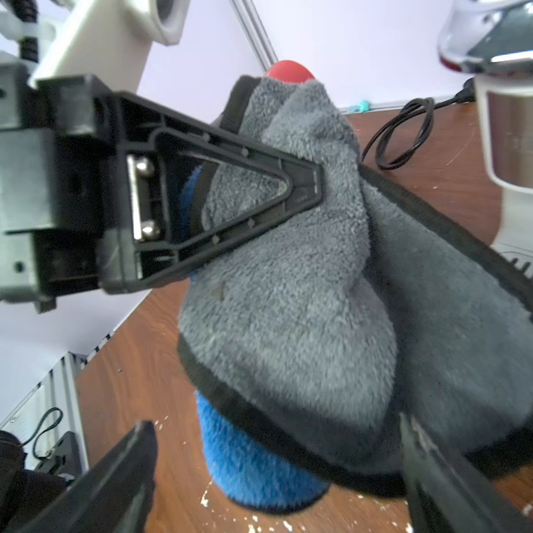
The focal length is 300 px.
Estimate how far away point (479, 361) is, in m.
0.10
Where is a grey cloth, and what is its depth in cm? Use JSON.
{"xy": [351, 324], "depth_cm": 9.7}
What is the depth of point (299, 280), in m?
0.10
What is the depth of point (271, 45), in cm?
66.8
